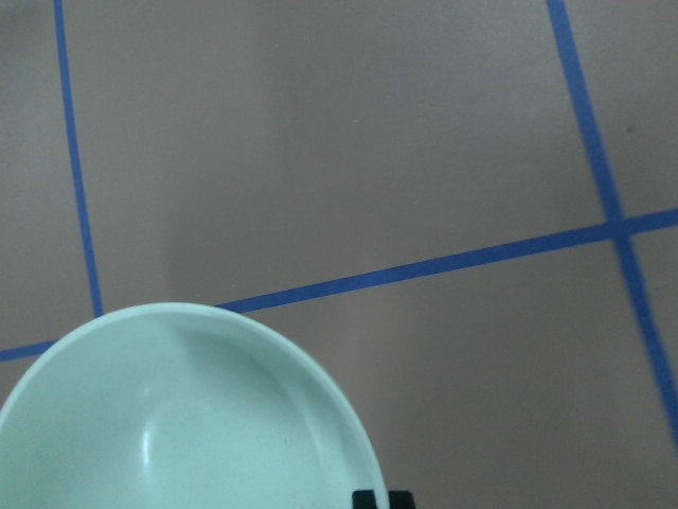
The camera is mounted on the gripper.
[INFO] viewer distance to the spot at (104, 229): 40.8 cm
[INFO] true distance the spot at (144, 136) to the spot at (585, 458): 38.9 cm
[INFO] the spot at (54, 74) distance from lens: 43.5 cm
[INFO] lens-to-spot at (376, 385) distance: 32.7 cm
[INFO] the spot at (172, 460) range from camera: 18.8 cm
[INFO] distance camera to the spot at (585, 458): 28.5 cm
[INFO] the spot at (144, 136) depth: 39.9 cm
